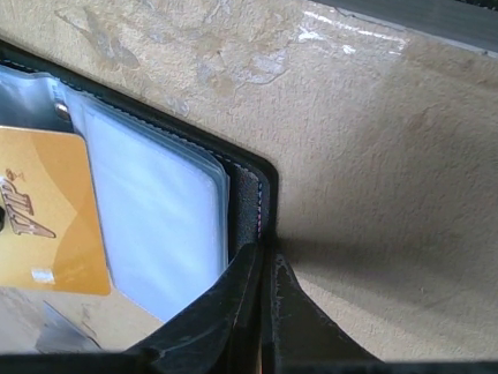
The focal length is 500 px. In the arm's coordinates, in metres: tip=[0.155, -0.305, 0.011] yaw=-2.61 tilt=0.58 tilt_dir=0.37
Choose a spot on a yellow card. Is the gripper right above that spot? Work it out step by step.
Yellow card: at (20, 169)
Where the gripper would land: (271, 247)
Offset right in the image ~ -0.089 m
Offset up in the image ~ 0.005 m
Image right, in the arm's axes = (cos(yaw), sin(yaw)) = (cos(-2.61), sin(-2.61)) = (-0.862, -0.507)
Image up, in the arm's axes = (-sin(yaw), cos(yaw)) = (0.507, -0.862)
Move = offset right * image right + offset up * image up = -0.089 * (-0.862, -0.507) + 0.005 * (0.507, -0.862) = (0.079, 0.041) m
Target = tip + move = (0.155, -0.305) + (0.079, 0.041) = (0.234, -0.264) m
Distance to move = sqrt(0.079**2 + 0.041**2) = 0.089 m
Lined up (within 0.02 m)? 0.089 >= 0.02, so no
